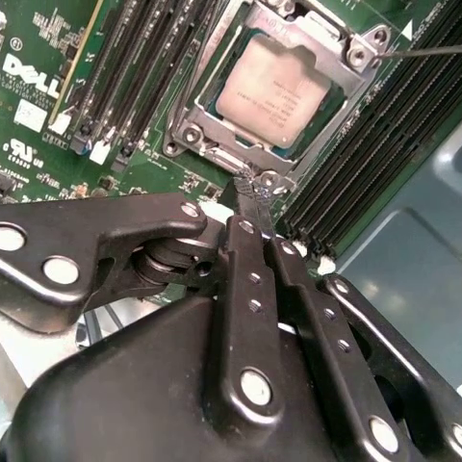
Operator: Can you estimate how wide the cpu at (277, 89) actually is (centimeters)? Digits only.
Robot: 4.3
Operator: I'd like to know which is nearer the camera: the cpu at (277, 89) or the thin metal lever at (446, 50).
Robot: thin metal lever
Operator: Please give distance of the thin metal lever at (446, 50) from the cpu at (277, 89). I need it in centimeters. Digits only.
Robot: 6.6
